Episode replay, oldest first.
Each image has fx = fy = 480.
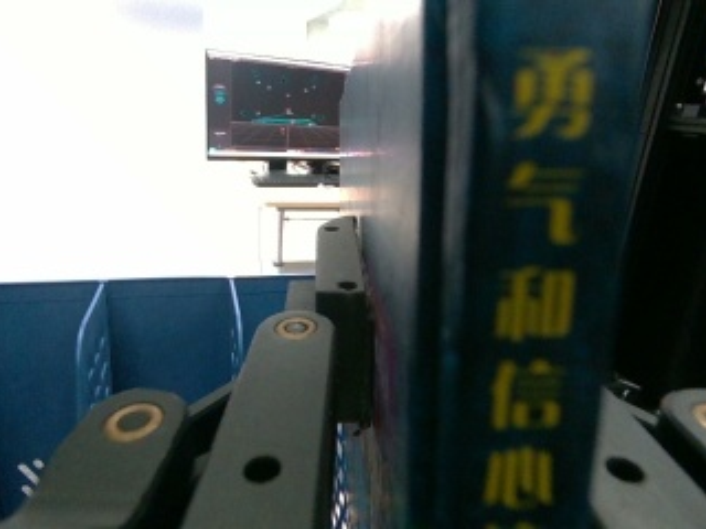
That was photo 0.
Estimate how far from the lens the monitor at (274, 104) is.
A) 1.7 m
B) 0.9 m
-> A)
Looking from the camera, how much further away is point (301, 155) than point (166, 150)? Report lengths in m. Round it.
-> 0.3 m
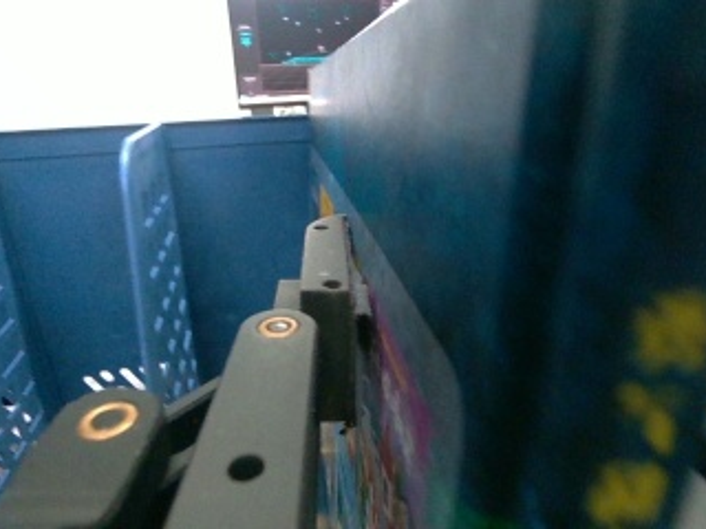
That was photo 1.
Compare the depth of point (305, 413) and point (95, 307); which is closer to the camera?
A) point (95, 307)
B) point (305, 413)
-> B)
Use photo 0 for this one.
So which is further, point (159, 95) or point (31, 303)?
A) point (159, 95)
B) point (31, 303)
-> A)
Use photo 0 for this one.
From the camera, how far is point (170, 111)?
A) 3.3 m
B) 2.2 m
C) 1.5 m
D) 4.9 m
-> C)
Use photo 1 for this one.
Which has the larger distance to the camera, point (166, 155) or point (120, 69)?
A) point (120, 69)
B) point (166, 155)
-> A)
